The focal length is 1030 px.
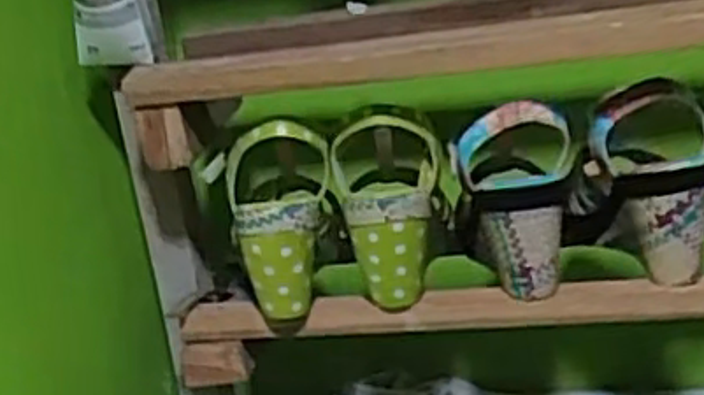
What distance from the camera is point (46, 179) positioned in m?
0.714

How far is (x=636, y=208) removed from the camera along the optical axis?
728mm

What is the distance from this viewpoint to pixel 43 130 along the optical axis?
2.343 feet

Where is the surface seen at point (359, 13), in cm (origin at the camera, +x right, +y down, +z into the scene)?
(0.5, -14.9, 84.1)

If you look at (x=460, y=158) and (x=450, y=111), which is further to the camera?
(x=450, y=111)

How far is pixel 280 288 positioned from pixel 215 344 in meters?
0.084

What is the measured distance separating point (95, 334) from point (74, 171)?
124 mm

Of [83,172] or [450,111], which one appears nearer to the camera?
[83,172]

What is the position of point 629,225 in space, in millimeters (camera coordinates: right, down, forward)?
(200, 20, 759)

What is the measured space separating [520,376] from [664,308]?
40.0 centimetres

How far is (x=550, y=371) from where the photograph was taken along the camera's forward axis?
1114 millimetres

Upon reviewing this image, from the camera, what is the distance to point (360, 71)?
0.703 meters

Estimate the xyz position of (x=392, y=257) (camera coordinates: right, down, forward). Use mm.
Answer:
(28, 42, 731)

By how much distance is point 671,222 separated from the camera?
710 millimetres

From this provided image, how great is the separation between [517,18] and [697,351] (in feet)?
1.490

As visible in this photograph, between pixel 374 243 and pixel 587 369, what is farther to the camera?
pixel 587 369

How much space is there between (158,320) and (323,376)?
0.992ft

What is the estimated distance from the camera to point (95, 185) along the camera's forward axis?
78.0 cm

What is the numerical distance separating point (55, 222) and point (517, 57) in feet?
1.113

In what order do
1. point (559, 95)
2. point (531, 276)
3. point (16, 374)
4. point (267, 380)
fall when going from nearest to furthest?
1. point (16, 374)
2. point (531, 276)
3. point (559, 95)
4. point (267, 380)

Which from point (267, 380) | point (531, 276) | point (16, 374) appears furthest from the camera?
point (267, 380)

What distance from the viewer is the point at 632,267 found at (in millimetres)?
812

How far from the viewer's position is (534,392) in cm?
112.7
